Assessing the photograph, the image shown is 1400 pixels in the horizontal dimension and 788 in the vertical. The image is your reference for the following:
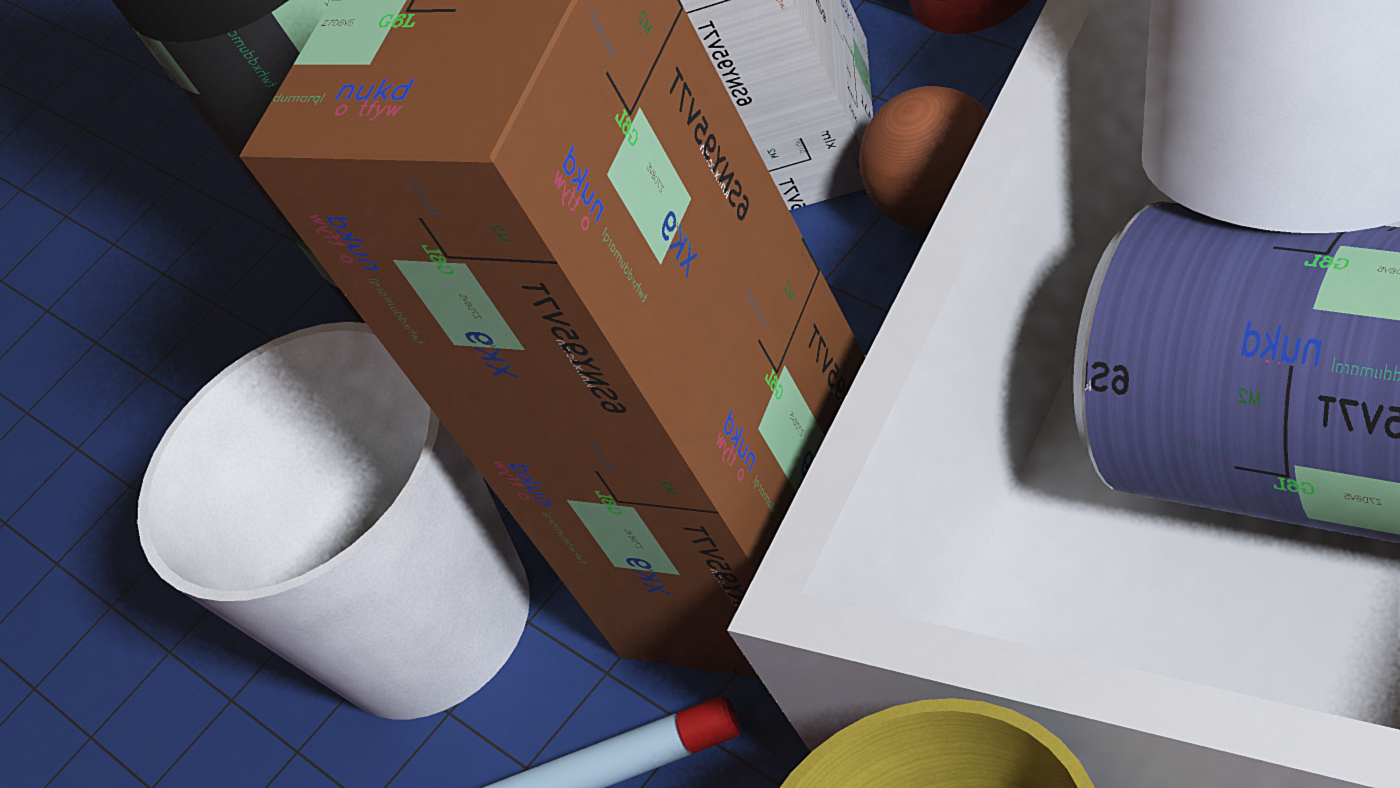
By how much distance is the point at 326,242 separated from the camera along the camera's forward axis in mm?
506

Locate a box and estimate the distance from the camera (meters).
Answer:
(575, 285), 0.485 meters

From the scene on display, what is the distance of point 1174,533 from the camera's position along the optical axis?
0.59m

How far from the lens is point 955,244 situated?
58.1cm

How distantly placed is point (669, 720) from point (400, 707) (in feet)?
0.28

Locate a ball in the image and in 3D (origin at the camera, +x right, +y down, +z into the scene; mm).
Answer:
(918, 152), at (62, -69, 659)

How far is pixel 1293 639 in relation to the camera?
560 mm

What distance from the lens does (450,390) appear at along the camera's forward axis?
0.54m

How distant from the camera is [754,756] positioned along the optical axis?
601 mm

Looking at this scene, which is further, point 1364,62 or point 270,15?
point 270,15

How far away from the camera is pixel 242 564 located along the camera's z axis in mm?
648

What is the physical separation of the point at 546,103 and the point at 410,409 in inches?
7.60

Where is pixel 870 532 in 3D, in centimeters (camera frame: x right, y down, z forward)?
(4.1, 3.3, 55.6)

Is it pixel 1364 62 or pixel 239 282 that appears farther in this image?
pixel 239 282

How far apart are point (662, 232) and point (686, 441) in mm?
50

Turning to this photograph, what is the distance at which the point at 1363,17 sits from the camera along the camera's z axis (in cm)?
51.3

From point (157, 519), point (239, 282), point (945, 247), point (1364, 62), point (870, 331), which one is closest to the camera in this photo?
point (1364, 62)

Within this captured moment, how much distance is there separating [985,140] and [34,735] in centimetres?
34.2

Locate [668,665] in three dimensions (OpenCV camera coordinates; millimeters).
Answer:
(-9, 74, 630)
